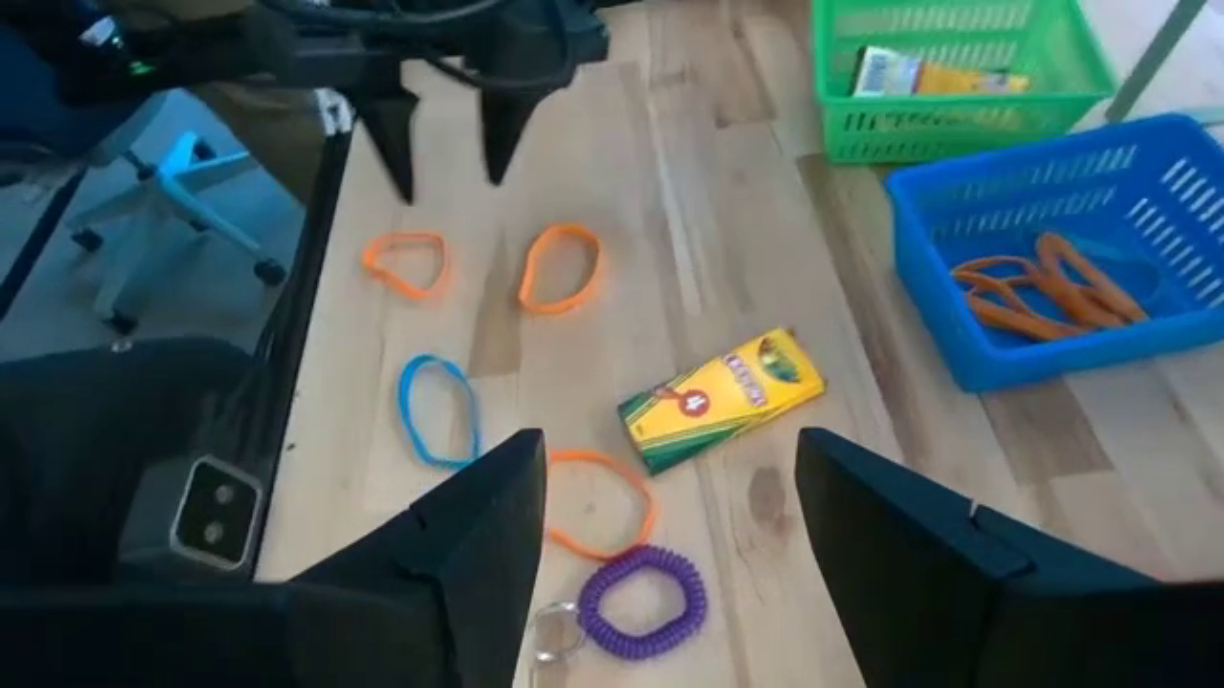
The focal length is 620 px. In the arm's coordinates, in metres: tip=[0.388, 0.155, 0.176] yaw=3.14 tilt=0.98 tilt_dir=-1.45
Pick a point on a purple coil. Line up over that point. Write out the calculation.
Purple coil: at (643, 593)
Spot straight below the gripper: (733, 636)
Error right in the picture: about -0.037 m
Error up in the picture: about 0.019 m
Picture right, in the arm's axes = (cos(yaw), sin(yaw)) = (cos(3.14), sin(3.14)) = (-1.000, 0.002)
Picture up, in the arm's axes = (-sin(yaw), cos(yaw)) = (-0.002, -1.000)
Move = error right * picture right + error up * picture up = -0.037 * (-1.000, 0.002) + 0.019 * (-0.002, -1.000) = (0.037, -0.019) m
Target = tip + move = (0.388, 0.155) + (0.037, -0.019) = (0.425, 0.136) m
Length of the move = sqrt(0.037^2 + (-0.019)^2) = 0.042 m
Lined up to begin with (within 0.02 m)? 0.042 >= 0.02, so no
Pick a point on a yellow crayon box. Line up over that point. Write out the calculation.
Yellow crayon box: at (723, 398)
Spot straight below the gripper: (733, 636)
Error right in the picture: about 0.007 m
Error up in the picture: about 0.105 m
Picture right, in the arm's axes = (cos(yaw), sin(yaw)) = (cos(3.14), sin(3.14)) = (-1.000, 0.002)
Picture up, in the arm's axes = (-sin(yaw), cos(yaw)) = (-0.002, -1.000)
Move = error right * picture right + error up * picture up = 0.007 * (-1.000, 0.002) + 0.105 * (-0.002, -1.000) = (-0.007, -0.105) m
Target = tip + move = (0.388, 0.155) + (-0.007, -0.105) = (0.381, 0.050) m
Length of the move = sqrt((-0.007)^2 + (-0.105)^2) = 0.105 m
Lined up to begin with (within 0.02 m)? 0.105 >= 0.02, so no
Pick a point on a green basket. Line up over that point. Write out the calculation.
Green basket: at (957, 88)
Spot straight below the gripper: (733, 636)
Error right in the picture: about 0.166 m
Error up in the picture: about 0.290 m
Picture right, in the arm's axes = (cos(yaw), sin(yaw)) = (cos(3.14), sin(3.14)) = (-1.000, 0.002)
Picture up, in the arm's axes = (-sin(yaw), cos(yaw)) = (-0.002, -1.000)
Move = error right * picture right + error up * picture up = 0.166 * (-1.000, 0.002) + 0.290 * (-0.002, -1.000) = (-0.167, -0.290) m
Target = tip + move = (0.388, 0.155) + (-0.167, -0.290) = (0.221, -0.135) m
Length of the move = sqrt((-0.167)^2 + (-0.290)^2) = 0.335 m
Lined up to begin with (within 0.02 m)? 0.335 >= 0.02, so no
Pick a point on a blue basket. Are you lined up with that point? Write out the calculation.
Blue basket: at (1070, 249)
Spot straight below the gripper: (733, 636)
Error right in the picture: about 0.197 m
Error up in the picture: about 0.180 m
Picture right, in the arm's axes = (cos(yaw), sin(yaw)) = (cos(3.14), sin(3.14)) = (-1.000, 0.002)
Picture up, in the arm's axes = (-sin(yaw), cos(yaw)) = (-0.002, -1.000)
Move = error right * picture right + error up * picture up = 0.197 * (-1.000, 0.002) + 0.180 * (-0.002, -1.000) = (-0.197, -0.180) m
Target = tip + move = (0.388, 0.155) + (-0.197, -0.180) = (0.191, -0.025) m
Length of the move = sqrt((-0.197)^2 + (-0.180)^2) = 0.267 m
Lined up (within 0.02 m)? 0.267 >= 0.02, so no
